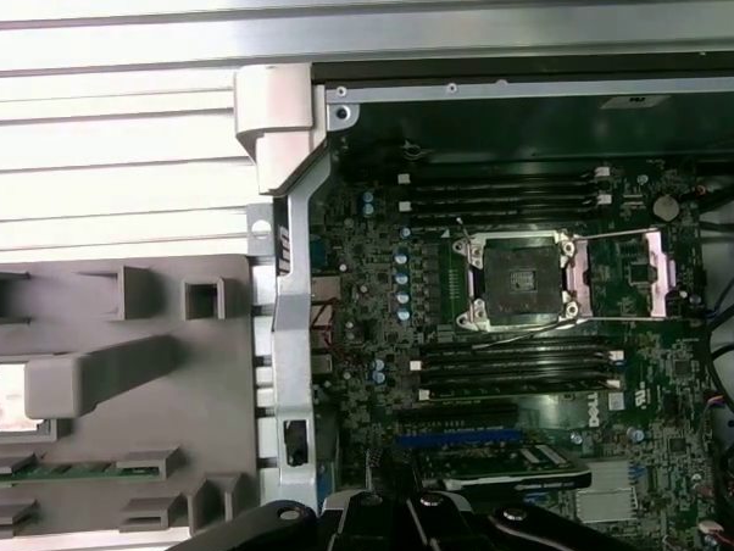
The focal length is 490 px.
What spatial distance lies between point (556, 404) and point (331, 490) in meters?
0.20

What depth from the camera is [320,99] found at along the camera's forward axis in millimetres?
216

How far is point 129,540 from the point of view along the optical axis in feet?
1.21

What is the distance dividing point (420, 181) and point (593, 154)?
0.431 ft

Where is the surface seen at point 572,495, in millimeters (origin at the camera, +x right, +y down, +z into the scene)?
(154, 165, 360)

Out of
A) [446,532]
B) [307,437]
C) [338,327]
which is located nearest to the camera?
[446,532]

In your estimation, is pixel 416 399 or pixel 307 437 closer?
pixel 307 437

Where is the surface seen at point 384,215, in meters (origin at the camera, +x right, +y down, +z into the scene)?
(0.013, -0.045, 0.364)

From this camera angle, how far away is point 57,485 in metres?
0.36

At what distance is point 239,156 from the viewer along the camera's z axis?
0.38 meters

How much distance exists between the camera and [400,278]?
1.166 ft

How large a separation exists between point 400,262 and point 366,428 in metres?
0.13

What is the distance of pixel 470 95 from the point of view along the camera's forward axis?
8.56 inches

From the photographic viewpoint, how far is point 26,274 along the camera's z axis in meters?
0.37

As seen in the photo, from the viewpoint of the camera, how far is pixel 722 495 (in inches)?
14.14

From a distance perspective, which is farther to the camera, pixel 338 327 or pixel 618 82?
pixel 338 327

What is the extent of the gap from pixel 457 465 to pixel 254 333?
0.18 meters

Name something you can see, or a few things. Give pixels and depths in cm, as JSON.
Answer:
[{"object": "cpu", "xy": [9, 395], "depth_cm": 34.9}, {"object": "socket", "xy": [518, 280], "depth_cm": 36.4}, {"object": "green motherboard", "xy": [376, 335], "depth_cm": 36.2}]
